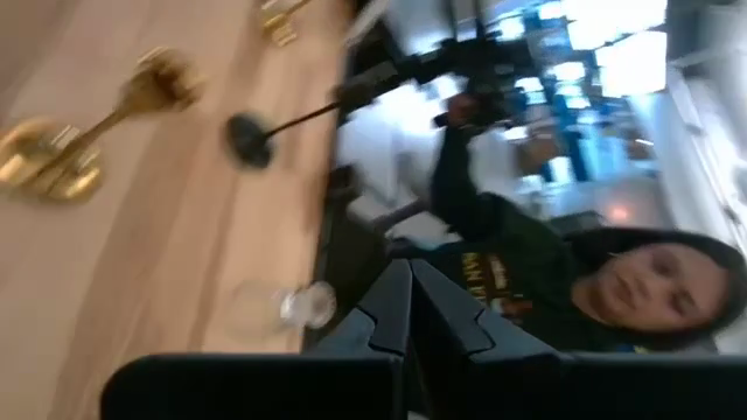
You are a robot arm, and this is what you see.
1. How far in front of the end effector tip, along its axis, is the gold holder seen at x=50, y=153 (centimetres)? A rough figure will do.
Approx. 16 cm
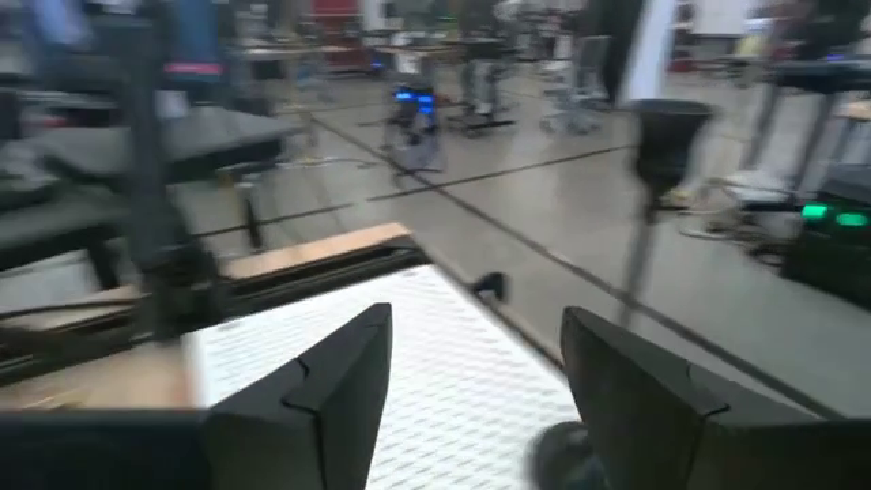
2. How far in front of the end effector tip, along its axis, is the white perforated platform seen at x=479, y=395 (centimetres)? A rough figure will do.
Approx. 16 cm
